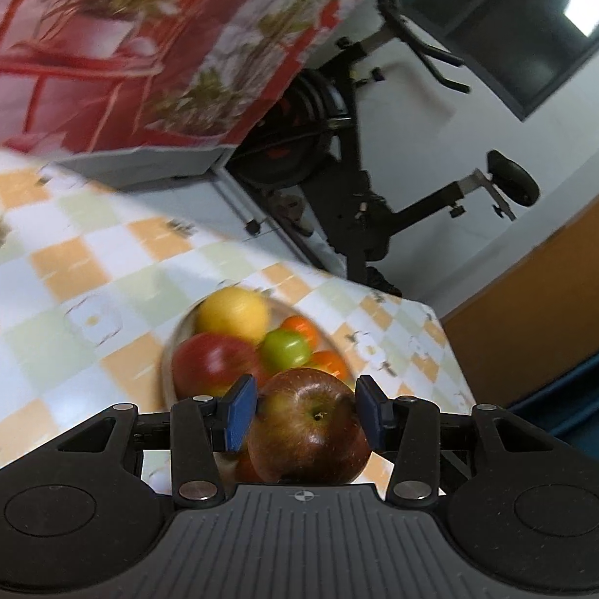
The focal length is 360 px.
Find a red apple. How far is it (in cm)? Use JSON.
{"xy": [208, 362], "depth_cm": 21.1}
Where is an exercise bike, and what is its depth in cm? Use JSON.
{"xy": [286, 151], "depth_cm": 121.9}
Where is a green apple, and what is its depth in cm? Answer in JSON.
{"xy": [283, 349], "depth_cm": 27.2}
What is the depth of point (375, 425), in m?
0.106
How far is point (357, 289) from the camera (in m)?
0.504
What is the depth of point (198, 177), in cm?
126.9
